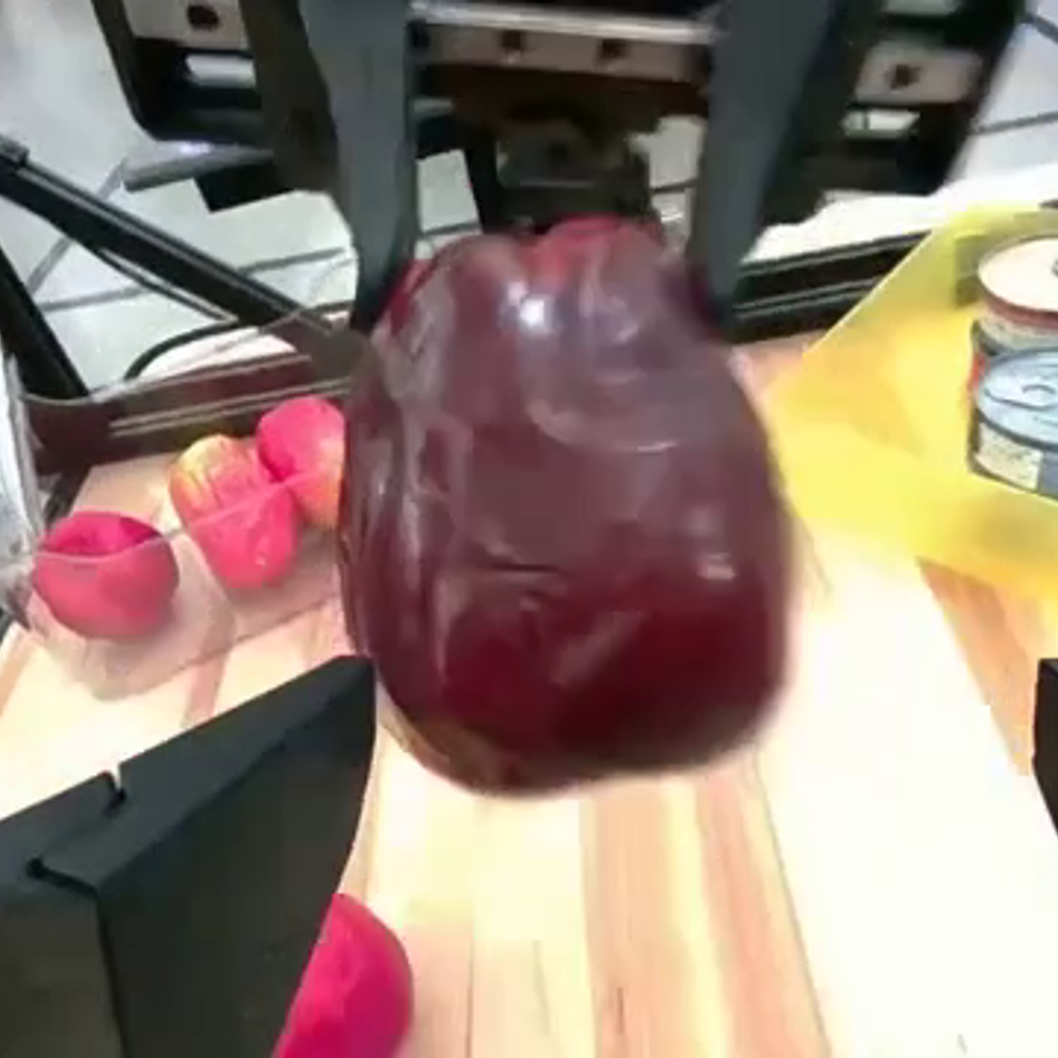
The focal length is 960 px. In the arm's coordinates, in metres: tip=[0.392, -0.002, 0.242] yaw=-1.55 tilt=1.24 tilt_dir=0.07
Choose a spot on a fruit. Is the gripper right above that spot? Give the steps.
Fruit: at (556, 545)
Where the gripper would land: (711, 706)
Error right in the image ≈ -0.016 m
Error up in the image ≈ 0.014 m
Image right, in the arm's axes = (cos(yaw), sin(yaw)) = (cos(-1.55), sin(-1.55)) = (0.021, -1.000)
Image up, in the arm's axes = (-sin(yaw), cos(yaw)) = (1.000, 0.021)
Move = error right × image right + error up × image up = -0.016 × (0.021, -1.000) + 0.014 × (1.000, 0.021) = (0.014, 0.016) m
New position = tip + move = (0.392, -0.002) + (0.014, 0.016) = (0.406, 0.014) m
Length of the move = √(0.014² + 0.016²) = 0.021 m
Lined up (within 0.02 m)? 0.021 ≥ 0.02, so no
